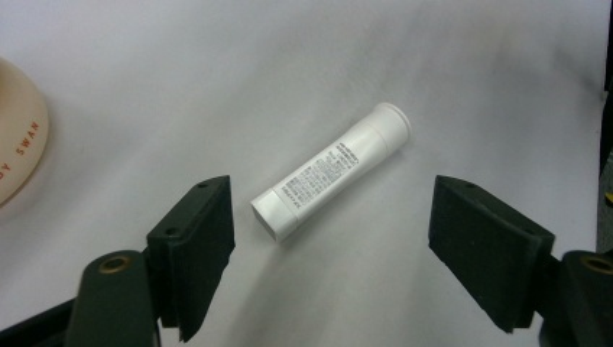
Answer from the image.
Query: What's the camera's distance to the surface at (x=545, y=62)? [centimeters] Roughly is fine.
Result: Roughly 23 cm from the viewpoint.
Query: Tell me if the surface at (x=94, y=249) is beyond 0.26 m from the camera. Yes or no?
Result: No.
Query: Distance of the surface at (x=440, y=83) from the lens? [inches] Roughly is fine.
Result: Its depth is about 8 in.
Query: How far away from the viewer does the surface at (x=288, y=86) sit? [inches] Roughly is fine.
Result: The surface at (x=288, y=86) sits about 8 in away.
